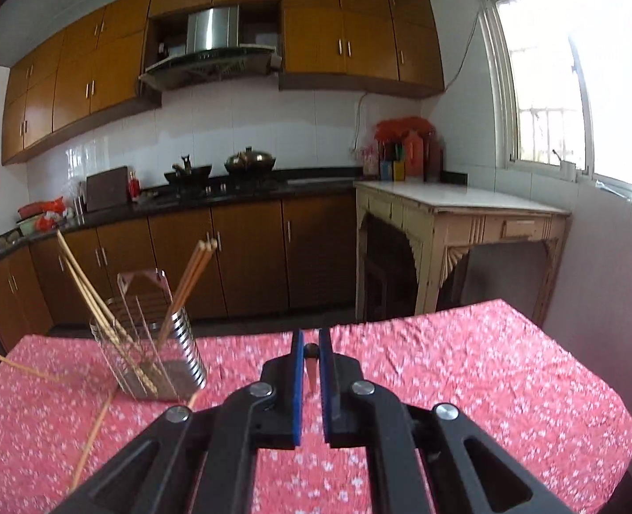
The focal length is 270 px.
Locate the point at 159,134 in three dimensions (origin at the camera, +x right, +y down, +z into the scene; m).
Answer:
(-1.119, -0.900, 1.586)

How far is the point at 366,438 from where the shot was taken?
6.3 centimetres

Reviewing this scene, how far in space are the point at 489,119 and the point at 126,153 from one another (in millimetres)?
2444

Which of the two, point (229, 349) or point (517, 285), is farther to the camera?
point (517, 285)

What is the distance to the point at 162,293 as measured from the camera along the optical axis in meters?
0.328

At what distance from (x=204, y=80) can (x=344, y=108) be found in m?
1.028

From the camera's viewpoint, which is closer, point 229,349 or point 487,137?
point 229,349

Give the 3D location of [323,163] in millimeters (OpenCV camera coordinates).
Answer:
(57, -676, 1886)

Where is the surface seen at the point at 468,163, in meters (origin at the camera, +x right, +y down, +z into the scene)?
(0.972, -0.607, 1.459)

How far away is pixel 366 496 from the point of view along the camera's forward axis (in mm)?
185

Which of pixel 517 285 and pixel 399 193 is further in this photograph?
pixel 517 285

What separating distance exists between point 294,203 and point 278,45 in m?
1.198

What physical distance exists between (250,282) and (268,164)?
2.296 feet

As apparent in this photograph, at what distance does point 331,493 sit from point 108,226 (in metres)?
1.620

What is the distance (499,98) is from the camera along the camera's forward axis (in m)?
1.088

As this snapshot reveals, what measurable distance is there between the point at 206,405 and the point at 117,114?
6.607 feet

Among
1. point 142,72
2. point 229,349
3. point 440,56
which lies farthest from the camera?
point 440,56

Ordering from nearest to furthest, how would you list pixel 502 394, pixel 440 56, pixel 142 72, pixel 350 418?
pixel 350 418 → pixel 502 394 → pixel 142 72 → pixel 440 56

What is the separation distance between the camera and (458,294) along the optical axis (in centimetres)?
170.9

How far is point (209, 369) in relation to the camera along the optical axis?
0.367 meters

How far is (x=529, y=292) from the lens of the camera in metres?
1.075

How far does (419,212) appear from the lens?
746 millimetres

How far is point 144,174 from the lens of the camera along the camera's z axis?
5.398 feet
